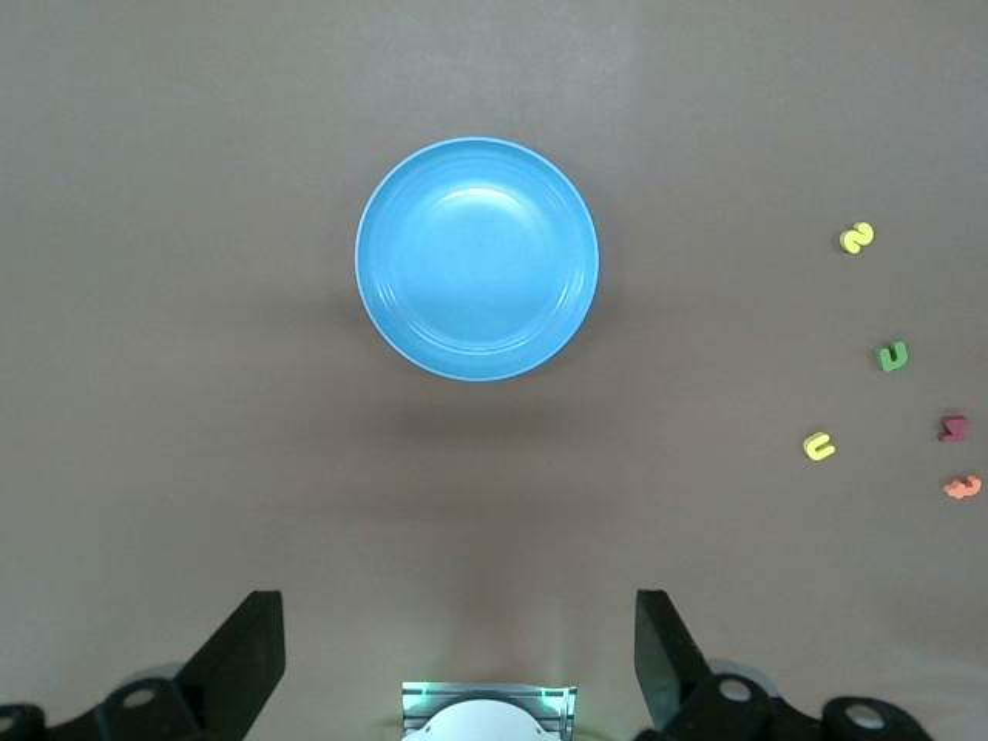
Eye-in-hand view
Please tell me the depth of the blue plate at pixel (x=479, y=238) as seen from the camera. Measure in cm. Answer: Roughly 49.7 cm.
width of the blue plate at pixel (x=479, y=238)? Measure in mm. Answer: Roughly 197 mm.
